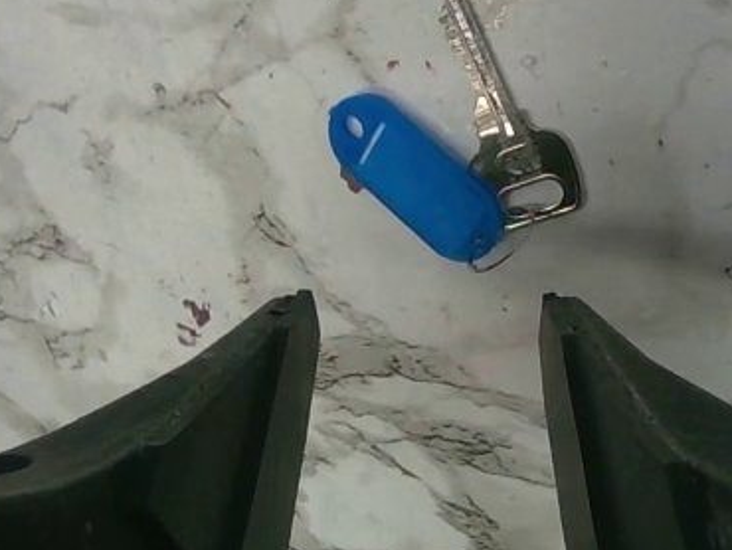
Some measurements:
Would pulling the silver key located at (x=521, y=155) to the right bring it closer to the centre of the photo?
No.
To narrow the gap between the blue tag located at (x=380, y=145) and the silver key located at (x=521, y=155) by nudging only the silver key located at (x=521, y=155), which side of the silver key located at (x=521, y=155) do you touch, left or right, in the camera's view?
Right.
